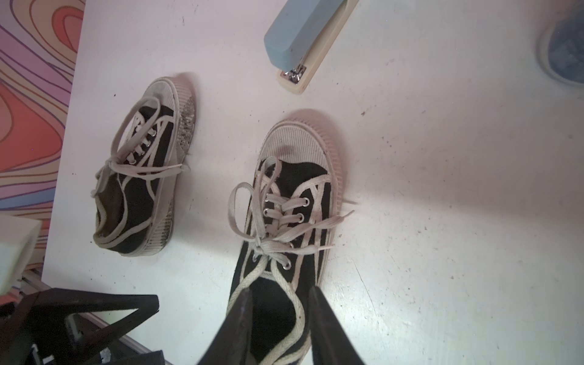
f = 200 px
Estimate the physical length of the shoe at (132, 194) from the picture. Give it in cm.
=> 23
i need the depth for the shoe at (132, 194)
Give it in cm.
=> 26
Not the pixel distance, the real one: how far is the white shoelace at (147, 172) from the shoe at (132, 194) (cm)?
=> 3
